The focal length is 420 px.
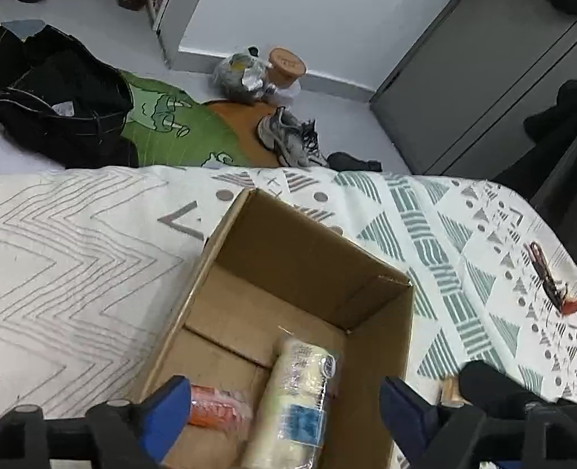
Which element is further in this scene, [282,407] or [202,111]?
[202,111]

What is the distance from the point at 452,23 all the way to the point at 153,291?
160.4 cm

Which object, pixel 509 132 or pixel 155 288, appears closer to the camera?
pixel 155 288

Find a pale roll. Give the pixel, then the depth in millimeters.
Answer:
(293, 409), 276 millimeters

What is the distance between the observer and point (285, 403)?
0.278 m

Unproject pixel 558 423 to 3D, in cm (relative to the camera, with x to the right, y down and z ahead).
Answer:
(6.4, 4.2, 7.6)

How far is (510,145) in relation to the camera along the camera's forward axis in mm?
1278

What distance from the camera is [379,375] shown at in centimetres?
28.8

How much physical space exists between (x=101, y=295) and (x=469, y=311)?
0.425m

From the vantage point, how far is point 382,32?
1.461m

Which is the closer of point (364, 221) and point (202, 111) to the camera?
point (364, 221)

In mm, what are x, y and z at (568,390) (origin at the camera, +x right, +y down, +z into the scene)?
(428, 223, 500)

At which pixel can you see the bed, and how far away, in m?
(8, 268), 0.262 m

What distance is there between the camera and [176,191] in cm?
38.2

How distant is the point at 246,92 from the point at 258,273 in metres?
1.022

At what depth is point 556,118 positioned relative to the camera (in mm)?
877

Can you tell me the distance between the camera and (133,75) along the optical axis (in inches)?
45.67

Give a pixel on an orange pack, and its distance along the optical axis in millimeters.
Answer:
(214, 411), 261 millimeters

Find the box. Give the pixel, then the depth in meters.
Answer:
[290,301], 0.366 meters

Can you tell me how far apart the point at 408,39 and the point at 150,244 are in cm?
155.9

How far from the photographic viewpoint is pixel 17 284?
0.260 meters
